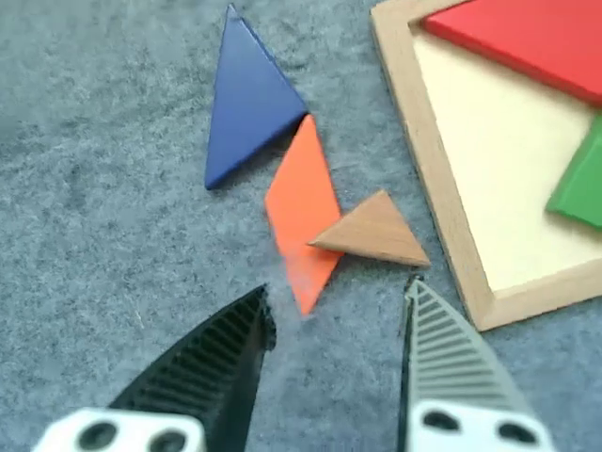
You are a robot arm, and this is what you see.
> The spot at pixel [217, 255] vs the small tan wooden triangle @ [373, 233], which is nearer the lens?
the small tan wooden triangle @ [373, 233]
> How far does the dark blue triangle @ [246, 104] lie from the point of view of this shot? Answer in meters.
0.147 m
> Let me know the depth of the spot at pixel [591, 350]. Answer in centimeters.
15.4 cm
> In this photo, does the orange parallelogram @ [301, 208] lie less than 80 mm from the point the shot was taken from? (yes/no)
no
